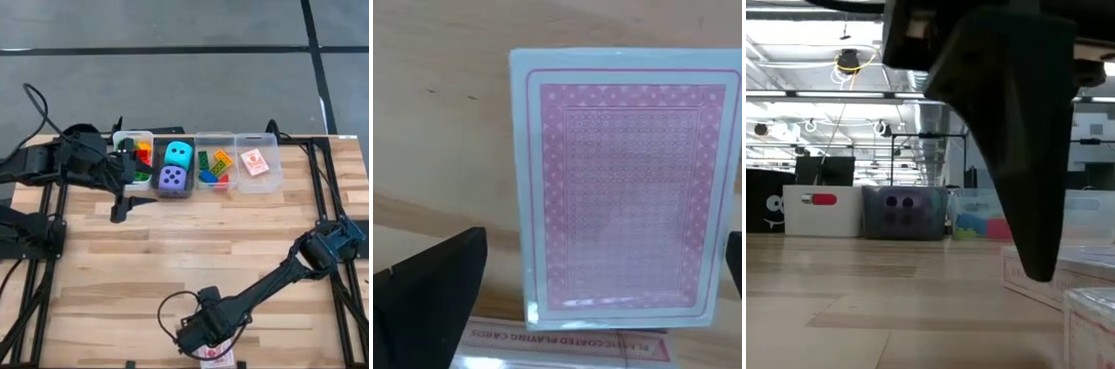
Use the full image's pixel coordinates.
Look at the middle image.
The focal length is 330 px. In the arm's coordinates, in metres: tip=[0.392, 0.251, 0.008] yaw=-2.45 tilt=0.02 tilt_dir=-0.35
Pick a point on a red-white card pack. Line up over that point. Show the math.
Red-white card pack: pixel (630, 185)
Going straight down, the gripper lands at: (610, 242)
Error right in the image ~ 0.004 m
Error up in the image ~ 0.022 m
Image right, in the arm's axes = (cos(yaw), sin(yaw)) = (cos(-2.45), sin(-2.45)) = (-0.770, -0.638)
Image up, in the arm's axes = (-sin(yaw), cos(yaw)) = (0.638, -0.770)
Move = error right * image right + error up * image up = 0.004 * (-0.770, -0.638) + 0.022 * (0.638, -0.770) = (0.011, -0.019) m
Goal = tip + move = (0.392, 0.251) + (0.011, -0.019) = (0.403, 0.232) m
Distance to move = sqrt(0.011**2 + (-0.019)**2) = 0.022 m
Lined up to begin with (within 0.02 m)? 0.022 >= 0.02, so no
